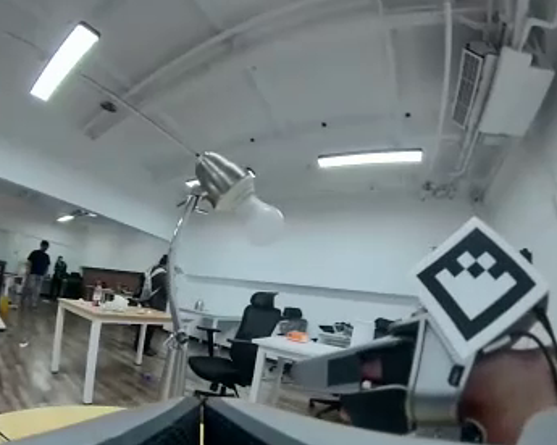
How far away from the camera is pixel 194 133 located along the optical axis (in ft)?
11.847

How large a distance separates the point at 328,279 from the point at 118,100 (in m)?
3.914

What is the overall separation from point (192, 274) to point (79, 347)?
2.918 metres

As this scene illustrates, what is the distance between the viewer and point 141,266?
16.539 feet

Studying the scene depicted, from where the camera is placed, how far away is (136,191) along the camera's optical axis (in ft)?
13.645

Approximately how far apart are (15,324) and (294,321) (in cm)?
455.8

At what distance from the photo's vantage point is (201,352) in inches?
144.47

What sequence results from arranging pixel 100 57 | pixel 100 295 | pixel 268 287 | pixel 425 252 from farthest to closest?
pixel 268 287 > pixel 425 252 > pixel 100 57 > pixel 100 295

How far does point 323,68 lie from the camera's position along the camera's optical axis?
8.697 ft

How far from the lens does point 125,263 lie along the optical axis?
4898mm

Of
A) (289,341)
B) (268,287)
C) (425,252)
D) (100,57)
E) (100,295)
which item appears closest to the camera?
(100,295)

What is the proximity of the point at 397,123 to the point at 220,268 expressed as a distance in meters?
3.850

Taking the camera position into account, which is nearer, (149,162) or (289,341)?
(289,341)

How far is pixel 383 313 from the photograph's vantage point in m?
3.713

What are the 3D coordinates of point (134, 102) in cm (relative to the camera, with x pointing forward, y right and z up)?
(299.8, -188.3, 181.9)

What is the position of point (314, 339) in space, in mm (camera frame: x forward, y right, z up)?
(3780, 654, -1856)

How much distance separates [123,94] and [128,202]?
6.412ft

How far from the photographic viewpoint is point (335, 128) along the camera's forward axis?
3410 millimetres

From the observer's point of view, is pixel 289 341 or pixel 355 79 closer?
pixel 289 341

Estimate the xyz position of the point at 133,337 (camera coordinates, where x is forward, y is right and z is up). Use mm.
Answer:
(3504, -2549, -2055)

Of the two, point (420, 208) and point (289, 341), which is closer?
point (289, 341)

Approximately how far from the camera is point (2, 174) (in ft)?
6.478

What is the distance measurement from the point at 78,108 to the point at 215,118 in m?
2.110
